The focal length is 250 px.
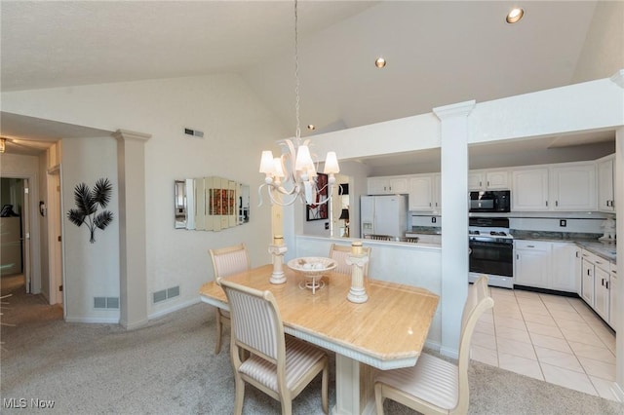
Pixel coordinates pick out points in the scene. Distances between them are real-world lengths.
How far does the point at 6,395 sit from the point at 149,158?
8.07 feet

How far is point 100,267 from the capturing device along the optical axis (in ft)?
10.2

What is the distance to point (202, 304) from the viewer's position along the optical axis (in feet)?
11.9

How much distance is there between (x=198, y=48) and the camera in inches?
96.8

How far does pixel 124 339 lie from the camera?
2.70 m

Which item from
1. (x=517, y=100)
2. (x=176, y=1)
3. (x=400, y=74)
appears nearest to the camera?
(x=176, y=1)

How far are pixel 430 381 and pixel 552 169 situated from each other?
452 cm

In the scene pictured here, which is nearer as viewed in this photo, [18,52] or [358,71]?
[18,52]

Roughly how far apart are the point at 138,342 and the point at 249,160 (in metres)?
3.08

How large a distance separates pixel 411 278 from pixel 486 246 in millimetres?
2477

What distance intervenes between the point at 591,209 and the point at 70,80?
683 centimetres

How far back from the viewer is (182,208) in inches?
138

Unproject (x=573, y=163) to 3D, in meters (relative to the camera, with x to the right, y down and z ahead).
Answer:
(4.11, -0.70, 3.87)

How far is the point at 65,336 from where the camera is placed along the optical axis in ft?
9.04

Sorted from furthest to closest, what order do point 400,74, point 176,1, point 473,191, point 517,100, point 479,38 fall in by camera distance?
point 473,191
point 400,74
point 479,38
point 517,100
point 176,1

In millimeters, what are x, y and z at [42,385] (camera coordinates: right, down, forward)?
(-2199, 1451, 2010)

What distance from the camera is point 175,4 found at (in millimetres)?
1649

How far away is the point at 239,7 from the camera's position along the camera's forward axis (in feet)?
6.25

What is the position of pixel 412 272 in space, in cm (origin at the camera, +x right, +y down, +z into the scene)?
(107, 69, 262)

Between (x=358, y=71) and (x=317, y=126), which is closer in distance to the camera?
(x=358, y=71)

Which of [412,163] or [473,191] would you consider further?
[412,163]

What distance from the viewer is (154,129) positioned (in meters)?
3.21

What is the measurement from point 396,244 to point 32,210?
568 cm
